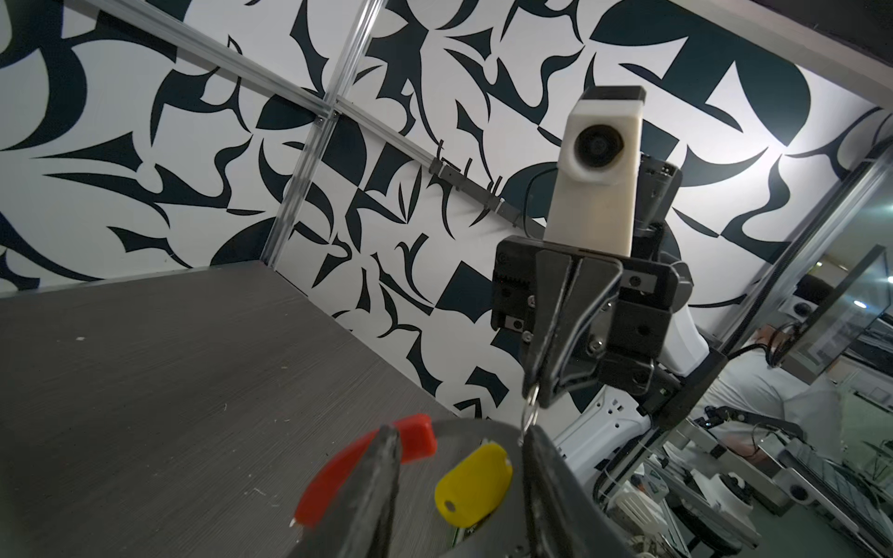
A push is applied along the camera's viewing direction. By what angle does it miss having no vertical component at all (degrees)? 17 degrees
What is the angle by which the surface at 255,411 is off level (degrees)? 0 degrees
